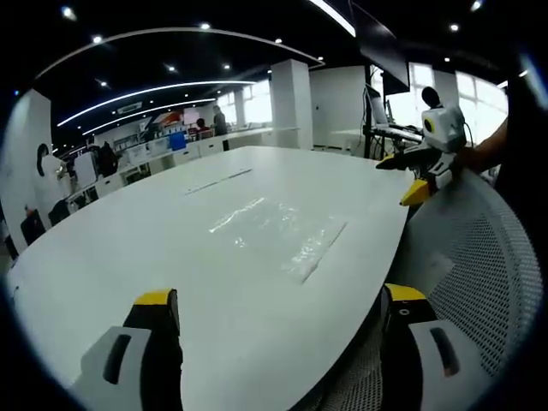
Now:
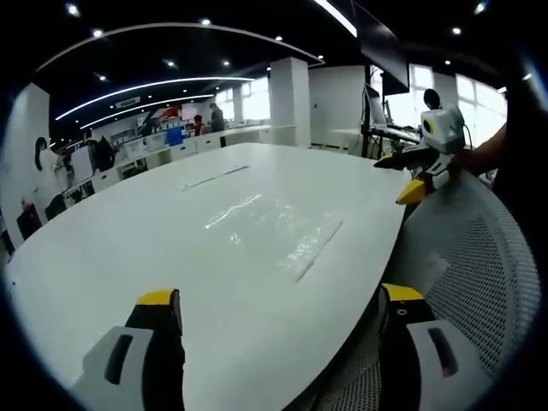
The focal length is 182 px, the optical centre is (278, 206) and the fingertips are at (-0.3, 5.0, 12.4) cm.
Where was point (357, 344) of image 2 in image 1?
[362, 344]
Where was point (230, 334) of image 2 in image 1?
[234, 337]
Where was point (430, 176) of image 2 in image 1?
[433, 176]
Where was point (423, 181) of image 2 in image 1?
[426, 182]
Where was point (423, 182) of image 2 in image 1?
[426, 182]
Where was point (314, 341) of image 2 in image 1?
[319, 343]
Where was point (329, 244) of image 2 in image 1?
[333, 246]
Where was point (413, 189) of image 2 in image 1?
[417, 190]
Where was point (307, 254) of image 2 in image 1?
[311, 257]
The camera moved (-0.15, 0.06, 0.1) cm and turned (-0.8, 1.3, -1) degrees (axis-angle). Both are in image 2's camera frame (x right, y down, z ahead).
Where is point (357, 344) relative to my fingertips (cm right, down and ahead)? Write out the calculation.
In image 1: (362, 344)
Lens distortion: too large to triangulate
Depth ≈ 13.5 cm
Right of the camera ≈ 8.3 cm
Down from the camera ≈ 14.4 cm
From the fingertips = (right, down, depth) - fingertips = (8.3, 14.4, 13.5) - (-0.3, 5.0, 12.4) = (8.6, 9.4, 1.1) cm
Between the fingers? no
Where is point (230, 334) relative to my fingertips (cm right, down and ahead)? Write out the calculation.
In image 1: (234, 337)
Lens distortion: too large to triangulate
Depth ≈ 15.5 cm
Right of the camera ≈ -5.1 cm
Down from the camera ≈ 13.8 cm
From the fingertips = (right, down, depth) - fingertips = (-5.1, 13.8, 15.5) - (-0.3, 5.0, 12.4) = (-4.8, 8.8, 3.1) cm
Between the fingers? no
